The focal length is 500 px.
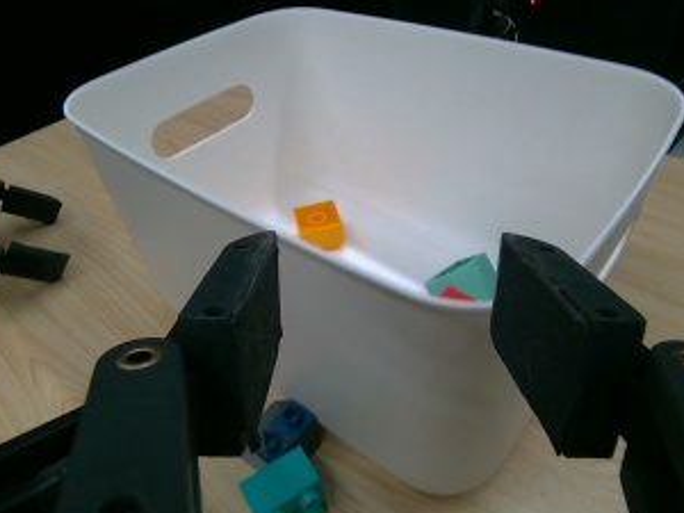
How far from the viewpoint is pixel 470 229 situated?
0.34 m

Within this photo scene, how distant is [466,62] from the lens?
28.1 cm

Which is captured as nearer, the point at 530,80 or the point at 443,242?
the point at 530,80

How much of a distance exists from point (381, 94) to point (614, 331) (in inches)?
11.26

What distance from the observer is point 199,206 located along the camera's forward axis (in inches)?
7.24

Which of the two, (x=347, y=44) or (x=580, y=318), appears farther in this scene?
(x=347, y=44)

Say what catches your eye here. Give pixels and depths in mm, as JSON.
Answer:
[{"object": "bin", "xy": [413, 119], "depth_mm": 325}]

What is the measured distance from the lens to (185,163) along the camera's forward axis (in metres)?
0.33

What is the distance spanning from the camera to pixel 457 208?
34.0 centimetres

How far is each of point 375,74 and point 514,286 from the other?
26.3cm

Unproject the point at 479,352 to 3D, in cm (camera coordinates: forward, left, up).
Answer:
(14.1, -4.0, -2.7)

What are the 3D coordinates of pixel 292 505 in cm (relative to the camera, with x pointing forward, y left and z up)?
(21.3, 2.1, -10.7)

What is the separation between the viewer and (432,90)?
30.5 centimetres

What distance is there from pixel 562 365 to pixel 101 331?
12.67 inches

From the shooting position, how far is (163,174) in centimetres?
18.9

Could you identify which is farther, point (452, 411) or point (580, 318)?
point (452, 411)

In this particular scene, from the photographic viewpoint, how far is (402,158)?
348 millimetres

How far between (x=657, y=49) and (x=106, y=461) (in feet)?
5.75
